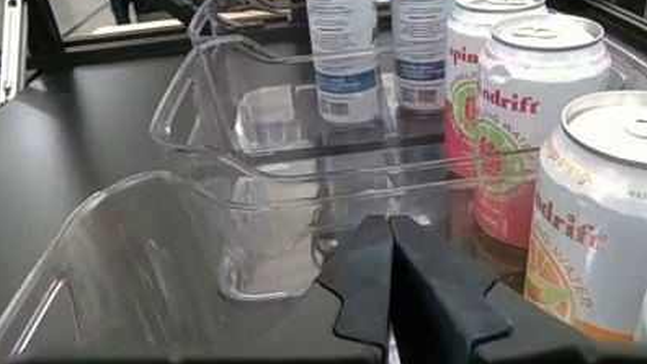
> Of the two, the point at (535, 13) and the point at (626, 268), which is closest to the camera?
point at (626, 268)
> Given 900 mm, is the point at (358, 64) nearer the camera than that?
Yes.
> So how far is the point at (43, 183) from the point at (535, 13)? Use millimeters. No need to be exact. Leave out the unit.
405
> Please compare the point at (518, 180) and the point at (621, 173) and say which is nearer to the camera.
point at (621, 173)
> distance from the point at (303, 330) to the point at (518, 180)? Use millimeters. No need to be exact. Leave out the unit.
246
> Can you tell me which is farther away, the point at (43, 183) or the point at (303, 330)?
point at (43, 183)
